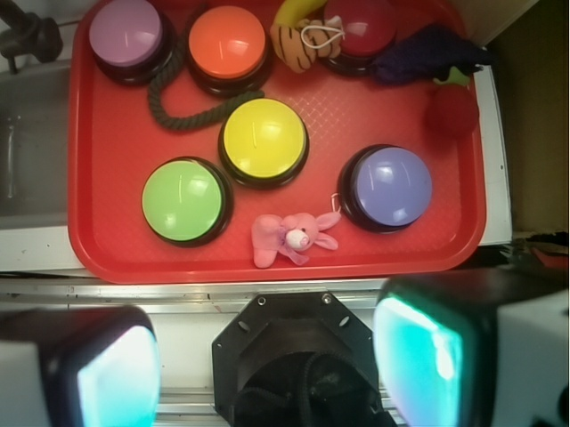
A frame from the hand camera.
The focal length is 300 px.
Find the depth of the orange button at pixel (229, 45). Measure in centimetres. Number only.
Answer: 26.5
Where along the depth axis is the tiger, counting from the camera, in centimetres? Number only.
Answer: 24.9
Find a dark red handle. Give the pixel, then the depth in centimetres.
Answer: Not visible.
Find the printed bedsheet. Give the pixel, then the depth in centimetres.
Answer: Not in this picture.
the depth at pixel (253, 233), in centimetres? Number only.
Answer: 26.9
